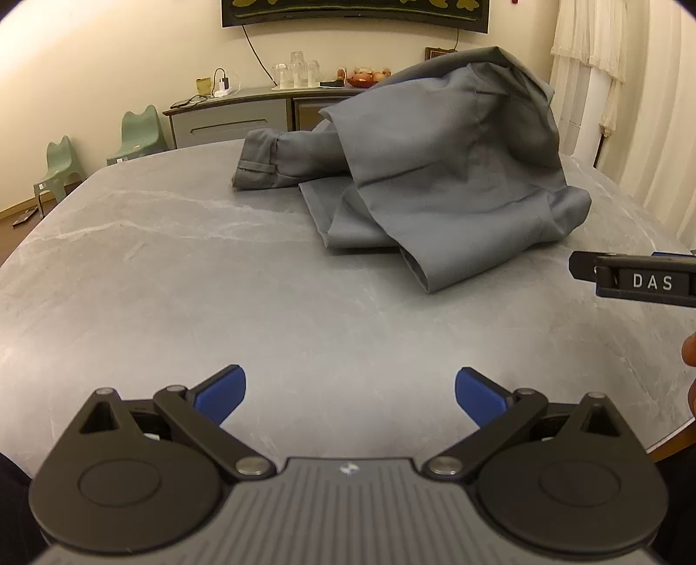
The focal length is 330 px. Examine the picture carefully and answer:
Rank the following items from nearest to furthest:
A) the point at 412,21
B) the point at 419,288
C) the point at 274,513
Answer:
the point at 274,513 < the point at 419,288 < the point at 412,21

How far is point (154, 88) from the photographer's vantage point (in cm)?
137.8

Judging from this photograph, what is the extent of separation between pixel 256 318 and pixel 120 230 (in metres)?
0.27

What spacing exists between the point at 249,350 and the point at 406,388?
0.11 m

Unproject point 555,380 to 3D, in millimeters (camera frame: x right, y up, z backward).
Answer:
(148, -65, -196)

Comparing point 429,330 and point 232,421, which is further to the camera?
point 429,330

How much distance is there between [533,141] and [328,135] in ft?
0.76

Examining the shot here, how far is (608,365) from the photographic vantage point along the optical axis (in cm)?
20.1

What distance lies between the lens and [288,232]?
0.32 meters

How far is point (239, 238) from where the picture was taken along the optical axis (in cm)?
31.6

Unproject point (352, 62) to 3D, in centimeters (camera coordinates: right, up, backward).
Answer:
(0.5, 127.5, -148.0)

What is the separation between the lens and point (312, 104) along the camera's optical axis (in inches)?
51.49

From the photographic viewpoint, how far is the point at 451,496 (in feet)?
0.17

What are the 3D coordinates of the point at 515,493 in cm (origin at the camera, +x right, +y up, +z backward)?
(3.2, -4.0, -4.9)

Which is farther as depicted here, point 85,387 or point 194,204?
point 194,204

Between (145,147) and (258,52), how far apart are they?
819 millimetres

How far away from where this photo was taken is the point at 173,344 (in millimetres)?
217

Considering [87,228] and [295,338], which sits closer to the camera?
[295,338]

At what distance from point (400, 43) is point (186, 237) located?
177.4 centimetres

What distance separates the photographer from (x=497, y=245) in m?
0.27

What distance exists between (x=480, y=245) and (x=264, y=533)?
262 millimetres

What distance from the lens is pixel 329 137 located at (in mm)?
347

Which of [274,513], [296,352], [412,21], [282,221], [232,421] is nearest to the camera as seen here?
[274,513]
